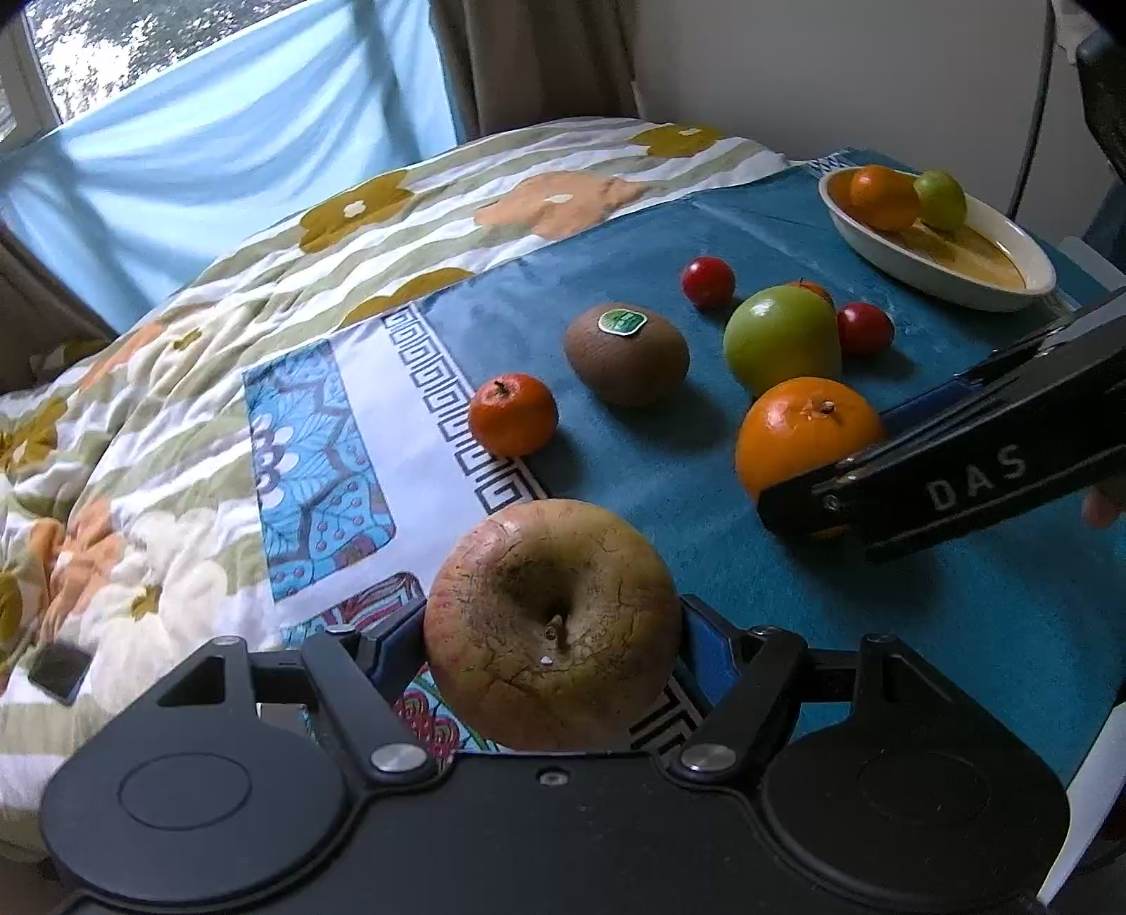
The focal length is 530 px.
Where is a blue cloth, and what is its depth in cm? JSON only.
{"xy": [326, 96], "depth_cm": 105.1}
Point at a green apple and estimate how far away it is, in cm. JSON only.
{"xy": [780, 335], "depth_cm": 20.0}
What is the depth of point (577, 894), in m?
0.040
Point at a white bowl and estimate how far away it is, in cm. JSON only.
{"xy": [873, 245], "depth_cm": 26.3}
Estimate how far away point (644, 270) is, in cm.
31.6
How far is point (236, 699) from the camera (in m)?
0.070
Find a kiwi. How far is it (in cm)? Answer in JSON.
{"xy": [635, 369], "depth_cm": 22.1}
